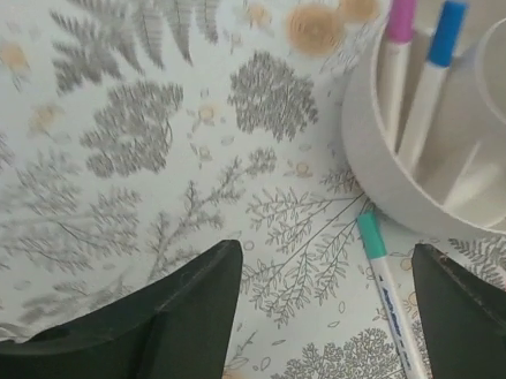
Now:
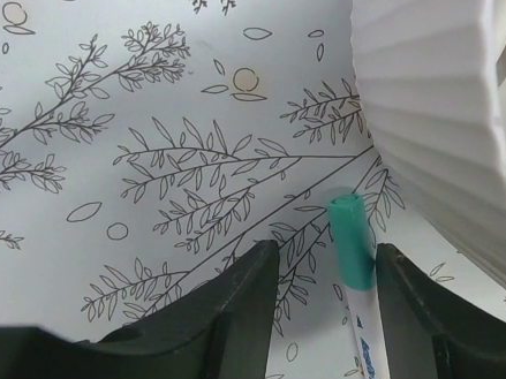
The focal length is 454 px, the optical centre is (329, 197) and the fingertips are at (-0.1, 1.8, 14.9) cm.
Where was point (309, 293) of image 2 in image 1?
[346, 271]
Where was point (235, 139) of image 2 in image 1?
[300, 195]
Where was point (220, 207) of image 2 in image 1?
[296, 229]
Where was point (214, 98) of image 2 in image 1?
[289, 177]
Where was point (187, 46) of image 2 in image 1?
[275, 156]
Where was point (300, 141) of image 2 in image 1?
[330, 193]
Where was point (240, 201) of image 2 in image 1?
[305, 224]
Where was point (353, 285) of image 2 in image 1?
[377, 254]
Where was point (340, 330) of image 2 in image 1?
[366, 292]
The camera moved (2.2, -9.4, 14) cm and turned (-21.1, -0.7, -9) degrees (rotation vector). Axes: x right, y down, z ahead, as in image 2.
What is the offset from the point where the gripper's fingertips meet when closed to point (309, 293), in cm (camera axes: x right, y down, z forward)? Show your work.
Same point in image 1: (346, 271)
Lens distortion: small
With the camera's turn undone = (346, 271) rotated by (21.1, 0.7, 9) degrees = (353, 105)
Shift in y = 105 - 293 = -188 px
Pixels from centre = 105 - 197 = -92 px
Depth = (focal length * move down - pixels from centre * move ahead) / shift = (454 * (-9.4) - (-92) * 14) / (-188) = (-4267.6 - (-1288)) / (-188) = -2979.6 / (-188) = 15.8 cm
Right of the camera = (x - centre x) * depth / focal length = (309 - 329) * 15.8 / 454 = -0.7 cm
Down from the camera = (y - centre y) * depth / focal length = (293 - 197) * 15.8 / 454 = 3.3 cm
Offset = (right, down, depth) - fingertips = (-0.7, 3.3, 15.8) - (-0.1, 1.8, 14.9) = (-0.6, 1.5, 0.9) cm
Between the fingers? maybe
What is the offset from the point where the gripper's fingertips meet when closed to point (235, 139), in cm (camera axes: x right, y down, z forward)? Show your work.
Same point in image 1: (300, 195)
Lens distortion: small
With the camera's turn undone = (300, 195) rotated by (21.1, 0.7, 9) degrees = (318, 16)
Shift in y = 16 - 139 = -123 px
Pixels from centre = 16 - 197 = -181 px
Depth = (focal length * move down - pixels from centre * move ahead) / shift = (454 * (-9.4) - (-181) * 14) / (-123) = (-4267.6 - (-2534)) / (-123) = -1733.6 / (-123) = 14.1 cm
Right of the camera = (x - centre x) * depth / focal length = (235 - 329) * 14.1 / 454 = -2.9 cm
Down from the camera = (y - centre y) * depth / focal length = (139 - 197) * 14.1 / 454 = -1.8 cm
Offset = (right, down, depth) - fingertips = (-2.9, -1.8, 14.1) - (-0.1, 1.8, 14.9) = (-2.8, -3.6, -0.8) cm
Between the fingers? no
